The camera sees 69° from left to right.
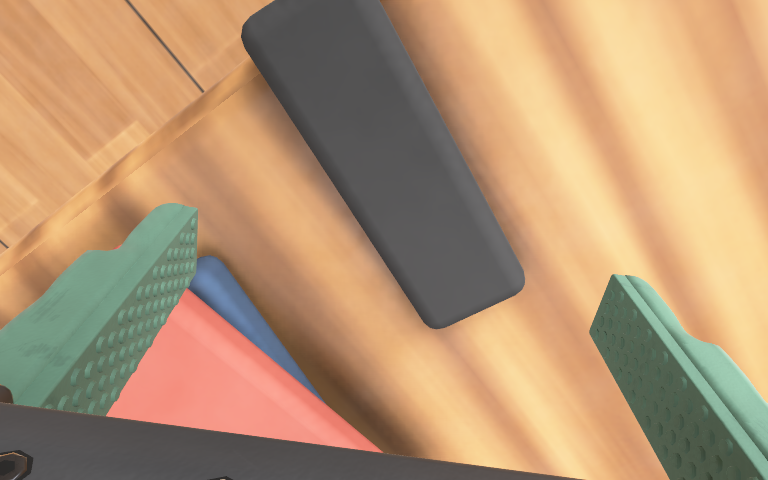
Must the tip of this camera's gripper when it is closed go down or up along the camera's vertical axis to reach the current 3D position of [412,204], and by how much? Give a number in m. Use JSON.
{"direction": "up", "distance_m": 0.023}

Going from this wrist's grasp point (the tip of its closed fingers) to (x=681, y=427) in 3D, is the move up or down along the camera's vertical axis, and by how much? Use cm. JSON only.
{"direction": "down", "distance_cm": 2.9}

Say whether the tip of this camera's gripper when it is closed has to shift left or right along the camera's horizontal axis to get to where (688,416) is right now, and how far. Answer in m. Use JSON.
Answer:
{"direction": "right", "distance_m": 0.055}

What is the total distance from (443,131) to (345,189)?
0.143ft

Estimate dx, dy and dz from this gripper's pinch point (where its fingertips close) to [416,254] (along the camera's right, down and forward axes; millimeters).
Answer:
(8, -3, 77)

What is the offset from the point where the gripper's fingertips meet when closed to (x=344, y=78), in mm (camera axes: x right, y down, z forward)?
(-19, -66, 46)

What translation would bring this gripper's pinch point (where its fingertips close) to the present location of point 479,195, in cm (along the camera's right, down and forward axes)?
(3.3, -2.7, 7.0)

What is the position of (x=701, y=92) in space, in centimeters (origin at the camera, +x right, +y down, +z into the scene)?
(12.3, -5.7, 21.8)

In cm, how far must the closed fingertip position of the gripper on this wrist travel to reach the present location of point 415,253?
7.7

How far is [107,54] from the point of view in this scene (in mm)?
934

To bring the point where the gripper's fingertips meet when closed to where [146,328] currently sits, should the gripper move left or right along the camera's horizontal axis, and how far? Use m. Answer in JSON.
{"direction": "left", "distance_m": 0.055}

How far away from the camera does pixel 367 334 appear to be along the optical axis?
26.9cm

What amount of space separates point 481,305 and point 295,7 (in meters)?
0.138

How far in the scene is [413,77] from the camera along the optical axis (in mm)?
201

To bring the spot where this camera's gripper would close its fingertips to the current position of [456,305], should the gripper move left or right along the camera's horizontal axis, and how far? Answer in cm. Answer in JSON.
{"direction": "right", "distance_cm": 2.6}

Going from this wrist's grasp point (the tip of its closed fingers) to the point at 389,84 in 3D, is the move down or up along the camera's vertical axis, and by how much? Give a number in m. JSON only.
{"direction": "up", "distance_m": 0.064}

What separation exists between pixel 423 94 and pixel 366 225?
0.183 feet

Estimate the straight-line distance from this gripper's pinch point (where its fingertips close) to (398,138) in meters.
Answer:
0.073

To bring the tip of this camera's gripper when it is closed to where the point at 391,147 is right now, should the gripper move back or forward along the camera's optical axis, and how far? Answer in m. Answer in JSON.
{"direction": "forward", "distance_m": 0.057}

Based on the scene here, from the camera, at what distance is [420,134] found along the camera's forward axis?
0.681ft
